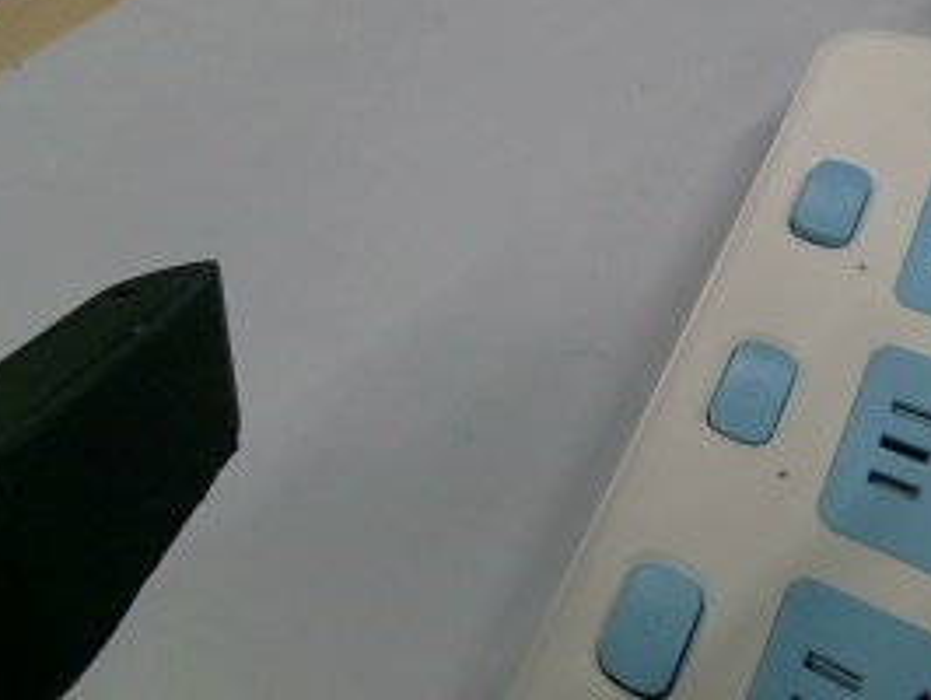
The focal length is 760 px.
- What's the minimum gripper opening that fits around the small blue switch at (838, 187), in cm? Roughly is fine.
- 1 centimetre.
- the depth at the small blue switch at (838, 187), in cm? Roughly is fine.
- 15 centimetres.
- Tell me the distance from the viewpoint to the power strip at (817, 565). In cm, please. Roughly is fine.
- 11 centimetres.
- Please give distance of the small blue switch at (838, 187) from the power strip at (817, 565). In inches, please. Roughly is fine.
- 3 inches.
